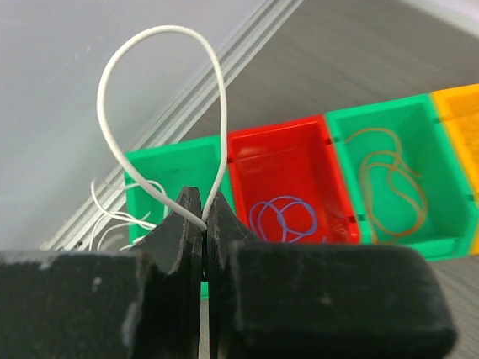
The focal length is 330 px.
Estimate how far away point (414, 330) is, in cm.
3.0
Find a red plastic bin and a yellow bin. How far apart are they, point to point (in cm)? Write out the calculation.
Red plastic bin: at (287, 159), depth ≈ 44.1 cm
Yellow bin: at (457, 104), depth ≈ 38.8 cm
Gap in the image plane ≈ 20.1 cm
Depth gap = 44.1 - 38.8 = 5.3 cm
Straight-line distance = sqrt(gap in the image plane^2 + depth gap^2) = sqrt(20.1^2 + 5.3^2) = 20.8 cm
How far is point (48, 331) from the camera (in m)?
0.030
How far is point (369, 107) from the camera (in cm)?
37.6
